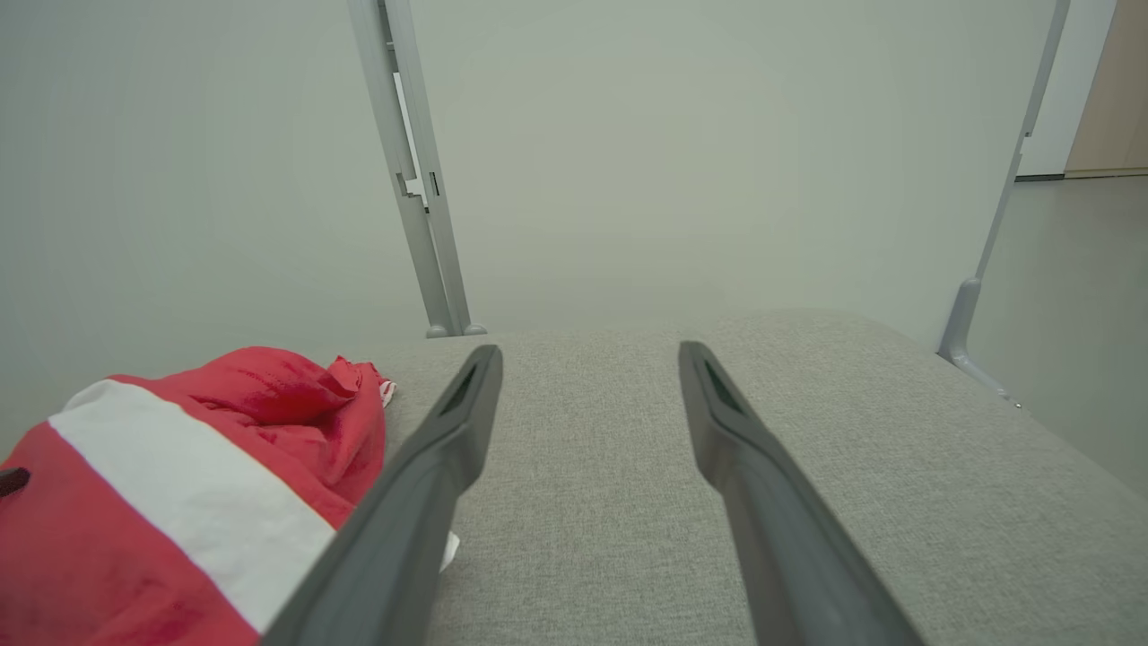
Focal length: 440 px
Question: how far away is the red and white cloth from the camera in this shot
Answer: ~158 mm

